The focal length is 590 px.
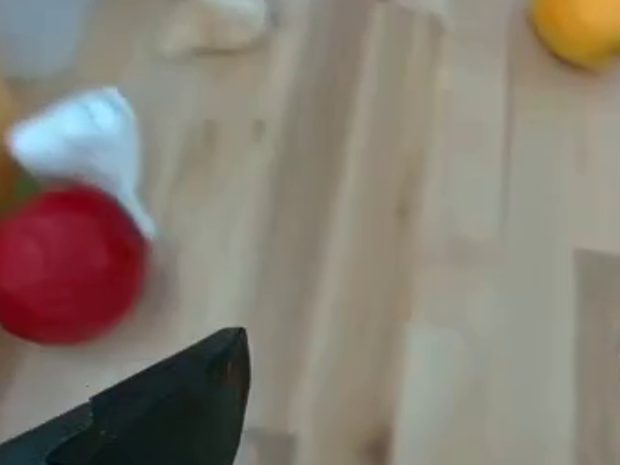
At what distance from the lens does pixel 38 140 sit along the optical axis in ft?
0.881

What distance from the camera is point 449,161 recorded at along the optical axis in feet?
1.066

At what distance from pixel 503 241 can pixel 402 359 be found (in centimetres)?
8.6

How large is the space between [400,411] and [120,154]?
0.582ft

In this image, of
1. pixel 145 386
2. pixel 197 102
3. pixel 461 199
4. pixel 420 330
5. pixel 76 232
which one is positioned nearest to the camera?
pixel 145 386

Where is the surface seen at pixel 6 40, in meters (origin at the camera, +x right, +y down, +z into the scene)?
(-0.167, -0.106, 0.352)

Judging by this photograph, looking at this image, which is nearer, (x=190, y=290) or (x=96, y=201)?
(x=96, y=201)

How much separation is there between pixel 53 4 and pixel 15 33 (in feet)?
0.091

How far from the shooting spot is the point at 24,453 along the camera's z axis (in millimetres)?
66

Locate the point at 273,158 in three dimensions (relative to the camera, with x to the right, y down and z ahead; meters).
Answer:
(-0.018, -0.040, 0.325)

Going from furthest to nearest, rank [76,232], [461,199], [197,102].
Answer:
[197,102]
[461,199]
[76,232]

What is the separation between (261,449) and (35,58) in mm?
247

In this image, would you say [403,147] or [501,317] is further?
[403,147]

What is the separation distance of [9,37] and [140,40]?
0.231ft

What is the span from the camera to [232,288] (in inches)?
11.65

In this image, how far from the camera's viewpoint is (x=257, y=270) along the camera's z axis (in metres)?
0.300

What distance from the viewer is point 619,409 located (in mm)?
271

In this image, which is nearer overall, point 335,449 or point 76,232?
point 76,232

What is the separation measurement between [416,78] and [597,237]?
139 mm

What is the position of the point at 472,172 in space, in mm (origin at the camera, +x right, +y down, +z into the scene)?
(92, -33, 322)

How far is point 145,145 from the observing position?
327mm

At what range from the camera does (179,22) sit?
343 millimetres

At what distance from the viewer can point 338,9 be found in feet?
1.201
